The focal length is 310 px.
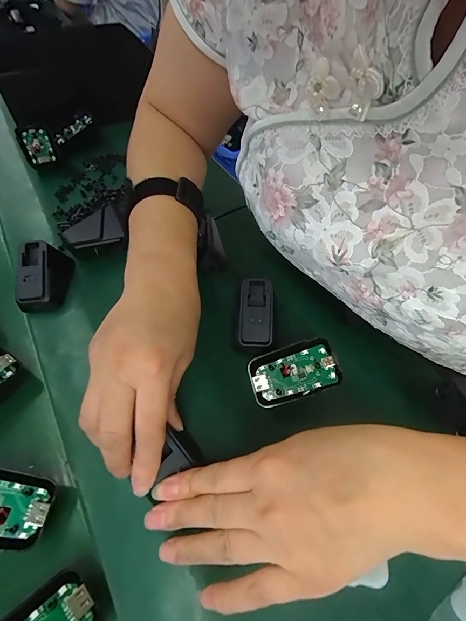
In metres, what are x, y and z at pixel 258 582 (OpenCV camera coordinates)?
(0.013, 0.137, 0.158)

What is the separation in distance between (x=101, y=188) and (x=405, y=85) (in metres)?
0.386

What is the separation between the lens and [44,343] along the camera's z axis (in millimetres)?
293

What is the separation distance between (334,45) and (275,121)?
46 millimetres

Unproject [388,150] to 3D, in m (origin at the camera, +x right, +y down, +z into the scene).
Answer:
(0.081, -0.083, 0.163)

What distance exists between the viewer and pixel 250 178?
234 mm

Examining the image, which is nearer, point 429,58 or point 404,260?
point 429,58

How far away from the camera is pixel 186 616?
0.191m

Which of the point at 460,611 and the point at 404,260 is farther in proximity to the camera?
the point at 460,611

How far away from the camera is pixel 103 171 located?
44.7 centimetres

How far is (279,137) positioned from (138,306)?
141 millimetres

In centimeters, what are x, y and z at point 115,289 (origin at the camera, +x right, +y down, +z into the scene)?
(-12.8, -2.3, 34.2)

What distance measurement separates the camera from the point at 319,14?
0.158 m

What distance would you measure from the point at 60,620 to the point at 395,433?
0.716 feet

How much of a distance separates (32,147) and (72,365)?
1.084 feet

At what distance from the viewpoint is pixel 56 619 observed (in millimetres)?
181

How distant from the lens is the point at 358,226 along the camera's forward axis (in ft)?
0.592

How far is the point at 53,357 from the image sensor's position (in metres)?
0.287

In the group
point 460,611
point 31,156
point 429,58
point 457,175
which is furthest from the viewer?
point 31,156

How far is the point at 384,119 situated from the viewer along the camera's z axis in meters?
0.154

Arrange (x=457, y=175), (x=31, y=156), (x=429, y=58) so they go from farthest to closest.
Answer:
1. (x=31, y=156)
2. (x=457, y=175)
3. (x=429, y=58)

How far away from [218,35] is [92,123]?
317 millimetres

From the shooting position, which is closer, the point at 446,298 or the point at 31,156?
the point at 446,298
